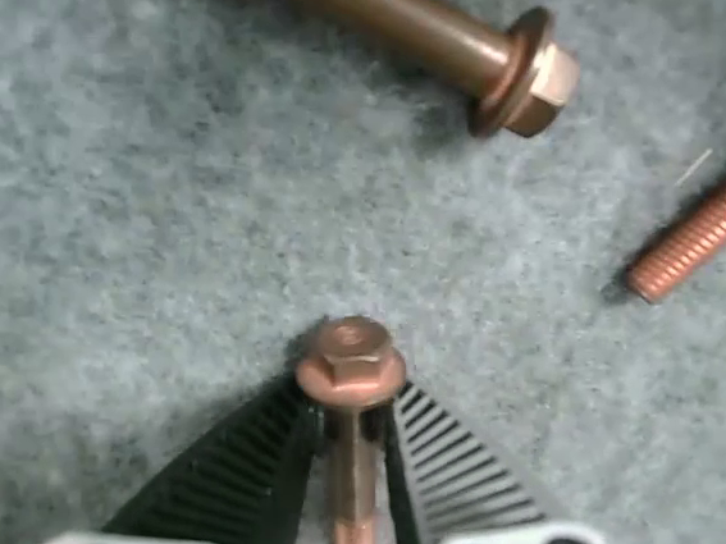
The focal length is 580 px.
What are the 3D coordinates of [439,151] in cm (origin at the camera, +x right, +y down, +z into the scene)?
(1.3, -2.0, 9.8)

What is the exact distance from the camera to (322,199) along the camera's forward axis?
9.8 centimetres

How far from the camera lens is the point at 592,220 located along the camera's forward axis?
4.22 inches

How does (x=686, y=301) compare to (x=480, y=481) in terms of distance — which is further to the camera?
(x=686, y=301)

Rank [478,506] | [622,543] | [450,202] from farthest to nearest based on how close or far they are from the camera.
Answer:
[622,543]
[450,202]
[478,506]

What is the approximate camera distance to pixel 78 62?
0.09m

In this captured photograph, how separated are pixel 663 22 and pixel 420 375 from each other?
75 mm

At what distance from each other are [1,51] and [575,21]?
3.36 inches

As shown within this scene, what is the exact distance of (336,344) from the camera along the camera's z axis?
0.10 meters

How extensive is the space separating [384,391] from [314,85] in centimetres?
5.3

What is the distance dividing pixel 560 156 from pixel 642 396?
0.201 ft

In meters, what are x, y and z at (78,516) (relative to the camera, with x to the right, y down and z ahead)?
(-0.059, 0.051, 0.119)

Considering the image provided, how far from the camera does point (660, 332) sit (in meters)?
0.12

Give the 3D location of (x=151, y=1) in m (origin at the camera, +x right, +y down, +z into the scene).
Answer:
(-0.030, -0.038, 0.083)

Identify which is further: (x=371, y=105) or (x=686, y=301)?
(x=686, y=301)

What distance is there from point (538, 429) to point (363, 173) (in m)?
0.07

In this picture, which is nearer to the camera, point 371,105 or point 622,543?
point 371,105

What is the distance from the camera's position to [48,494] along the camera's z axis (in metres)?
0.12

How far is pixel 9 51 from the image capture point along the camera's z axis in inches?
3.27

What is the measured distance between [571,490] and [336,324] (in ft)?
0.25

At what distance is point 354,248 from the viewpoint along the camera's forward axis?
10.3 centimetres

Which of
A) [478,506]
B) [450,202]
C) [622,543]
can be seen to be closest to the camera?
[478,506]

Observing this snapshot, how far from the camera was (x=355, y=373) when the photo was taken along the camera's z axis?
0.10 m
